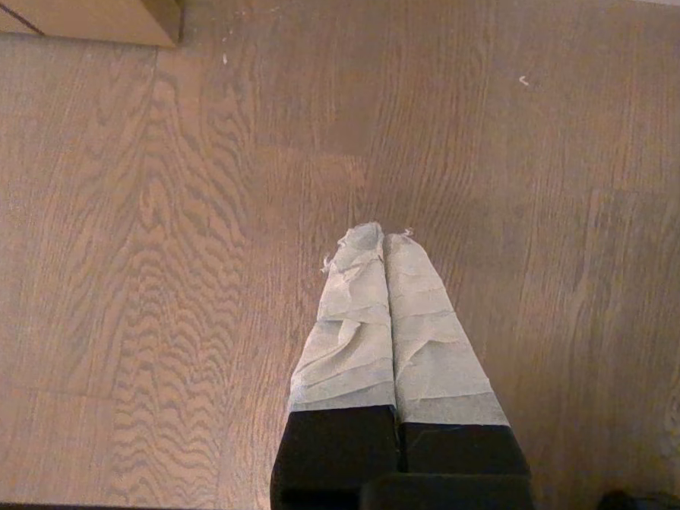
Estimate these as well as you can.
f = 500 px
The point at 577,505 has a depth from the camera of 615mm.
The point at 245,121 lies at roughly 613mm from the camera.
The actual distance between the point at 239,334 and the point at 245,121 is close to 264mm.
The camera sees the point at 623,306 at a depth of 618mm.
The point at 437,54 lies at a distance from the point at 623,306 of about 391mm.
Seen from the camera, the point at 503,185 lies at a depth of 617mm.
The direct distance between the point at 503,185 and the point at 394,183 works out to 135mm.
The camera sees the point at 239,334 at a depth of 615mm.
